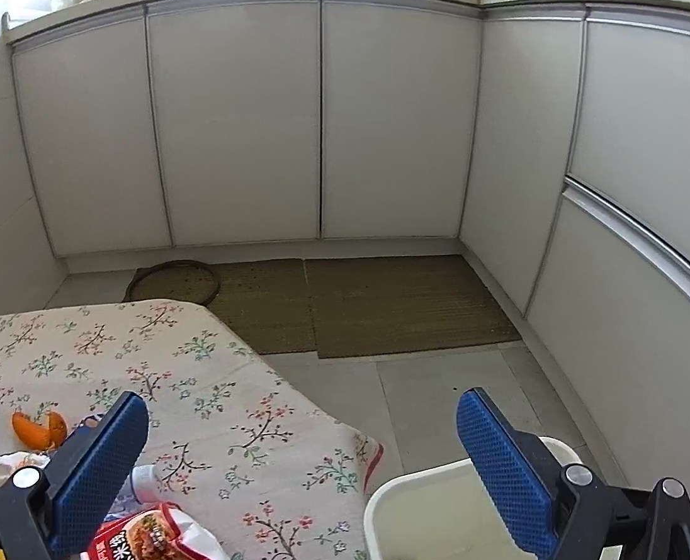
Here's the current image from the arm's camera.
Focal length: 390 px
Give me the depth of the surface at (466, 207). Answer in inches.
40.3
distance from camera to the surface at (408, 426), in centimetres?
64.6
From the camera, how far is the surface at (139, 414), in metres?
0.094
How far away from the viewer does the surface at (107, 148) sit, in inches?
31.0
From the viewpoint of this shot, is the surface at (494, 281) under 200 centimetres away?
yes
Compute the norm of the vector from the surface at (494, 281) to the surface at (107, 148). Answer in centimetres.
104.4
